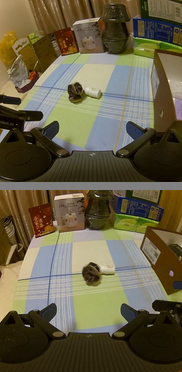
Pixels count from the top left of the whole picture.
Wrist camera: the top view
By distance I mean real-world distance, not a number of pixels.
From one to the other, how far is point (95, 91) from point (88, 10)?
1.346m

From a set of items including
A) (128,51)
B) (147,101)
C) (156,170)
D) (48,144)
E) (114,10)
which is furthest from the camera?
(128,51)

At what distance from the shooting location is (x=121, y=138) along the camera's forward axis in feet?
0.723

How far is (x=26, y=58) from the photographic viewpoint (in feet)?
3.353

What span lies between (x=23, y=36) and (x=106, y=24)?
5.576ft

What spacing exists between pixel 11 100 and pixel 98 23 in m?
0.458

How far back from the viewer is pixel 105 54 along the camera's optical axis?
51.2 cm

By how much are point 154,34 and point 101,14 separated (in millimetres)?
1139

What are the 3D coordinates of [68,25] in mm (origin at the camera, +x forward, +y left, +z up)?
(1334, 345, 1000)

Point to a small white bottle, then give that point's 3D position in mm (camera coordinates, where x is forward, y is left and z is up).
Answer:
(93, 92), at (320, -7, -5)

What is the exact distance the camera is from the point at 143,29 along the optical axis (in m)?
0.356

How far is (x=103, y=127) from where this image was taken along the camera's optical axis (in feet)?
0.827

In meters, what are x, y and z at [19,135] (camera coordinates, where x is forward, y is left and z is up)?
(0.063, 0.057, -0.034)

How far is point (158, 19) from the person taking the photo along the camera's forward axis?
286 mm

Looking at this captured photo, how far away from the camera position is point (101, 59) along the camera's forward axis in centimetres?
48.6

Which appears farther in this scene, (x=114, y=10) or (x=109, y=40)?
(x=109, y=40)

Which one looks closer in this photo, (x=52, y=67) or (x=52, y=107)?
(x=52, y=107)

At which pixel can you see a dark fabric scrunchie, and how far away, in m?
(75, 93), 0.312 m

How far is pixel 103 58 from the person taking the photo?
48.4cm
